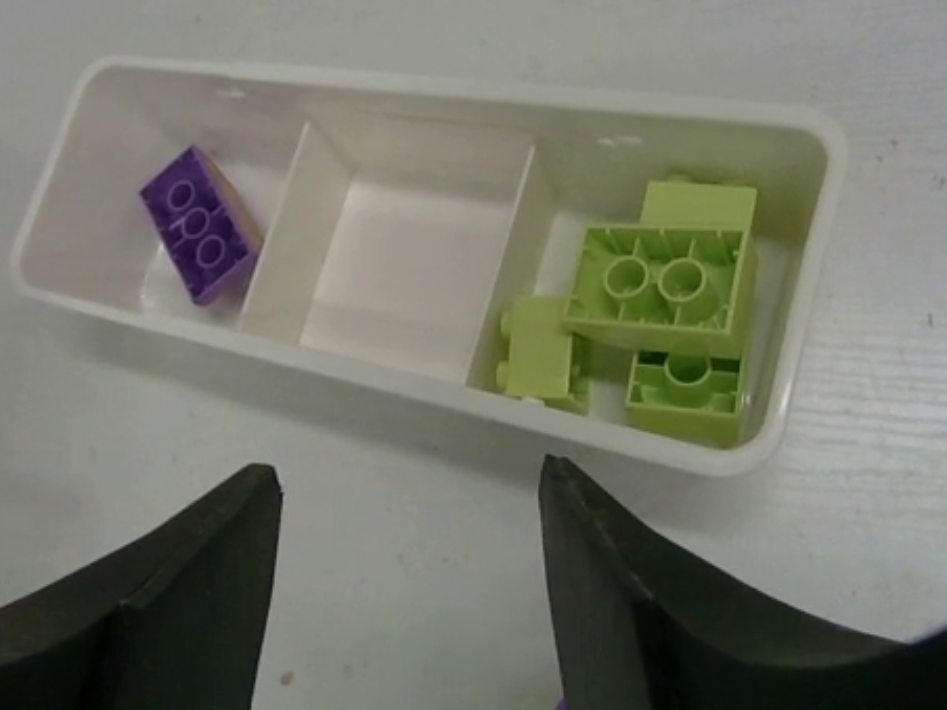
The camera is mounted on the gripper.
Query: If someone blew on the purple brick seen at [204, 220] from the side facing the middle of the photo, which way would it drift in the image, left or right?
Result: left
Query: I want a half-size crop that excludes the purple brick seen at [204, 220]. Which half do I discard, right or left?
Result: left
